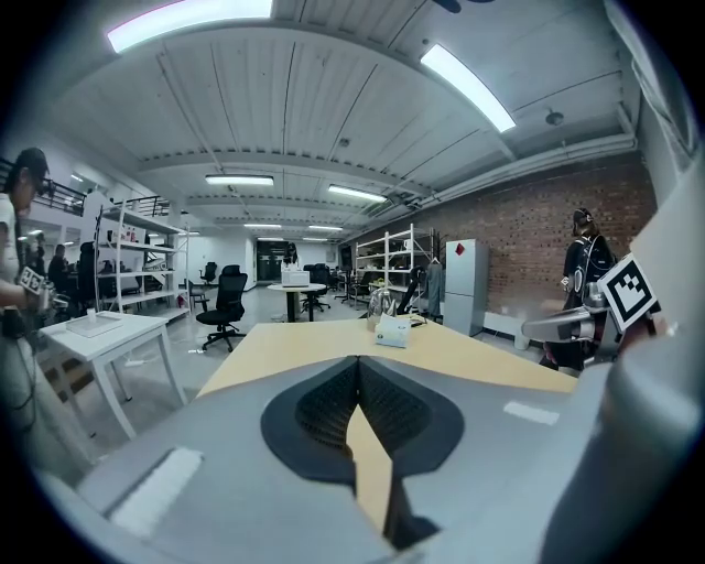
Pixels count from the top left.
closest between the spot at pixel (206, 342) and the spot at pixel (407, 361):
the spot at pixel (407, 361)
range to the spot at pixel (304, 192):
360 cm
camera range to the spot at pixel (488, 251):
235 cm
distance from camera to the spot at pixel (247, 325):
265 cm
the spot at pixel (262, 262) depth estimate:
532 cm
